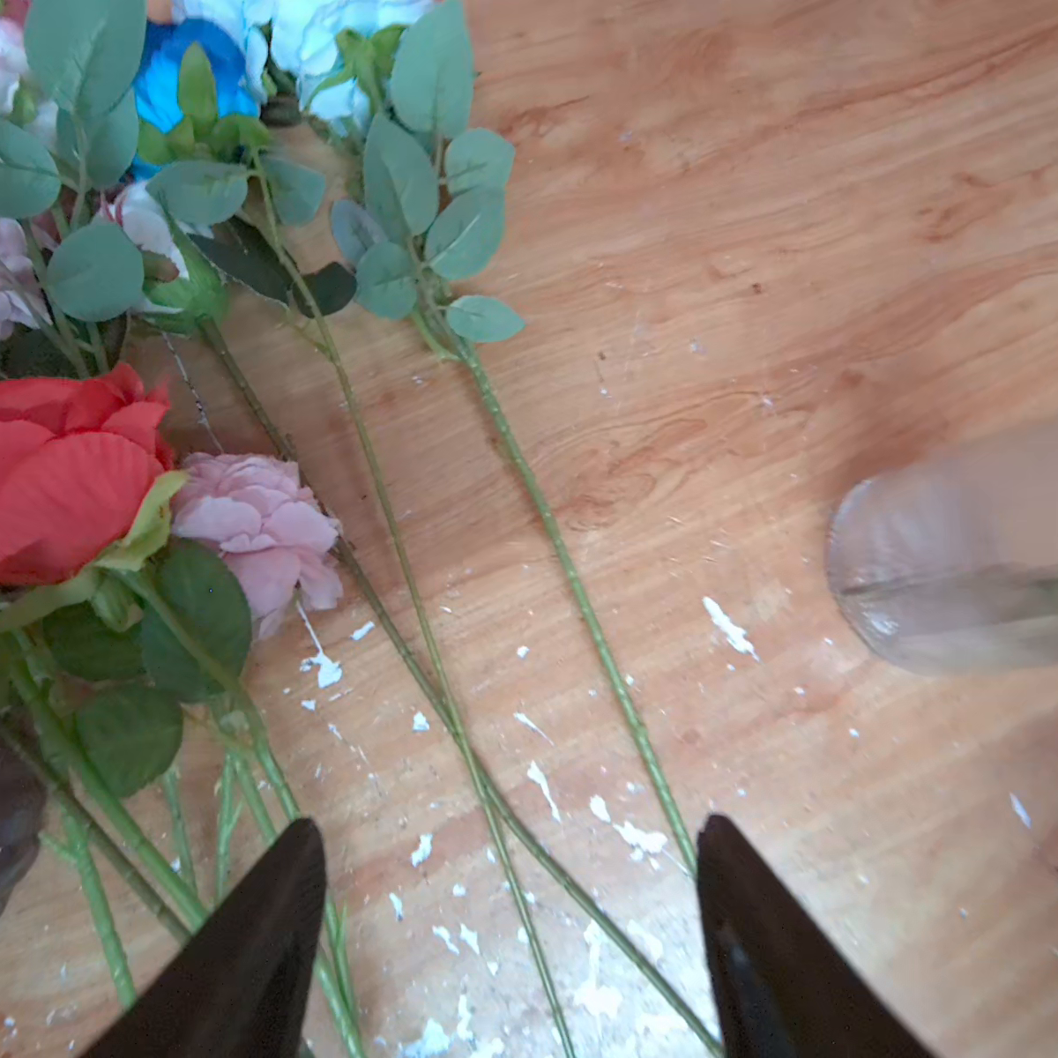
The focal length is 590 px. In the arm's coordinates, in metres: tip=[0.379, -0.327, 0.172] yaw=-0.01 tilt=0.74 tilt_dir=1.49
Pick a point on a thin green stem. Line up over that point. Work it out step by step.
Thin green stem: at (176, 821)
Going straight down, the gripper lands at: (475, 753)
Error right in the image ~ -0.108 m
Error up in the image ~ -0.019 m
Image right, in the arm's axes = (cos(yaw), sin(yaw)) = (cos(-0.01), sin(-0.01)) = (1.000, -0.010)
Image up, in the arm's axes = (-sin(yaw), cos(yaw)) = (0.010, 1.000)
Move = error right * image right + error up * image up = -0.108 * (1.000, -0.010) + (-0.019) * (0.010, 1.000) = (-0.108, -0.018) m
New position = tip + move = (0.379, -0.327) + (-0.108, -0.018) = (0.271, -0.345) m
Length of the move = sqrt((-0.108)**2 + (-0.018)**2) = 0.109 m
Lined up already (within 0.02 m)? 0.109 >= 0.02, so no
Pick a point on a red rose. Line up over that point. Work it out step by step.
Red rose: at (24, 465)
Going straight down, the gripper lands at: (475, 753)
Error right in the image ~ -0.127 m
Error up in the image ~ 0.079 m
Image right, in the arm's axes = (cos(yaw), sin(yaw)) = (cos(-0.01), sin(-0.01)) = (1.000, -0.010)
Image up, in the arm's axes = (-sin(yaw), cos(yaw)) = (0.010, 1.000)
Move = error right * image right + error up * image up = -0.127 * (1.000, -0.010) + 0.079 * (0.010, 1.000) = (-0.126, 0.080) m
New position = tip + move = (0.379, -0.327) + (-0.126, 0.080) = (0.253, -0.247) m
Length of the move = sqrt((-0.126)**2 + 0.080**2) = 0.149 m
Lined up already (within 0.02 m)? 0.149 >= 0.02, so no
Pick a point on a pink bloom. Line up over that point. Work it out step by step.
Pink bloom: at (247, 509)
Going straight down, the gripper lands at: (475, 753)
Error right in the image ~ -0.082 m
Error up in the image ~ 0.081 m
Image right, in the arm's axes = (cos(yaw), sin(yaw)) = (cos(-0.01), sin(-0.01)) = (1.000, -0.010)
Image up, in the arm's axes = (-sin(yaw), cos(yaw)) = (0.010, 1.000)
Move = error right * image right + error up * image up = -0.082 * (1.000, -0.010) + 0.081 * (0.010, 1.000) = (-0.081, 0.082) m
New position = tip + move = (0.379, -0.327) + (-0.081, 0.082) = (0.298, -0.245) m
Length of the move = sqrt((-0.081)**2 + 0.082**2) = 0.115 m
Lined up already (within 0.02 m)? 0.115 >= 0.02, so no
